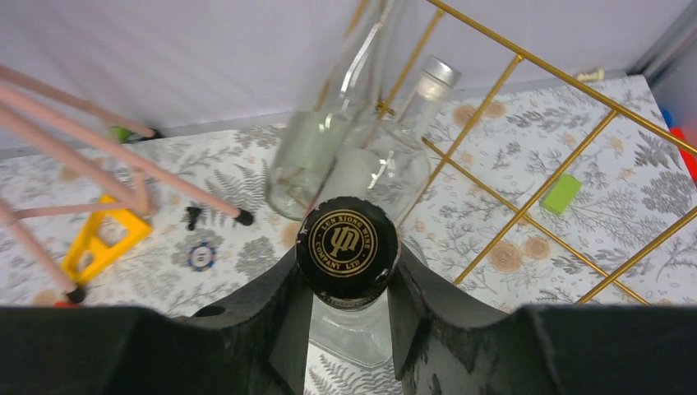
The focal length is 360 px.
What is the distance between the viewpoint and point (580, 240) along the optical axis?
426mm

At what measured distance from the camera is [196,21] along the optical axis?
1.281ft

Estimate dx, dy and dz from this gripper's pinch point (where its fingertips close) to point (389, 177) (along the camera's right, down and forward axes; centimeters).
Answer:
(3.6, -4.1, 18.2)

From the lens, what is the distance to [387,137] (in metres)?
0.331

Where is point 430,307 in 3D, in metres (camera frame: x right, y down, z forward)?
(0.017, 0.023, 0.076)

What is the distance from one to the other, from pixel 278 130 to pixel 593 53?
0.457 m

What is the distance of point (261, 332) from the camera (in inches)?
2.60

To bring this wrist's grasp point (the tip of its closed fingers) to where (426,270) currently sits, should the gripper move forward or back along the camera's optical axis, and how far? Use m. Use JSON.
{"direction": "back", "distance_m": 0.046}

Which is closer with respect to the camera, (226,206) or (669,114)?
(226,206)

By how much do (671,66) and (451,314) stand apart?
1.977 feet

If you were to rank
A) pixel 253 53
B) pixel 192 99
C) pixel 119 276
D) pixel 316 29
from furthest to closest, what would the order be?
pixel 192 99 → pixel 119 276 → pixel 253 53 → pixel 316 29

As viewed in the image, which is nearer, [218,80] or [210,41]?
[210,41]

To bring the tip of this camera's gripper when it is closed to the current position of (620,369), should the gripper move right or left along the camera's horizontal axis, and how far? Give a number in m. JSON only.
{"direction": "right", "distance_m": 0.024}

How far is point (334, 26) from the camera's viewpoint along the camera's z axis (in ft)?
1.343

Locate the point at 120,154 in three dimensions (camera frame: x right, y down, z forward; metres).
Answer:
(-0.228, -0.047, 0.347)

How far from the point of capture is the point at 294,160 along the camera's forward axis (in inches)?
16.10

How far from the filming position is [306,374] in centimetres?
40.8

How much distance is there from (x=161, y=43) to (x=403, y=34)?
28.7cm

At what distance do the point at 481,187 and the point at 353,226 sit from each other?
15.67 inches

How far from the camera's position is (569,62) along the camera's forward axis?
499 millimetres

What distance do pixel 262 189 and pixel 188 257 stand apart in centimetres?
13.4

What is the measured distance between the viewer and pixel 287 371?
3.48 inches

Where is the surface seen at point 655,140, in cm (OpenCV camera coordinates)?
(39.8, -8.0, 46.0)

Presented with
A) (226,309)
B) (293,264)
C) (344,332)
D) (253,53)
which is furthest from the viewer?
(253,53)

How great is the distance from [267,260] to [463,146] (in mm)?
305

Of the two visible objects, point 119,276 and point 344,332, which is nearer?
point 344,332

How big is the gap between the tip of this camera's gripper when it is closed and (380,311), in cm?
23.0
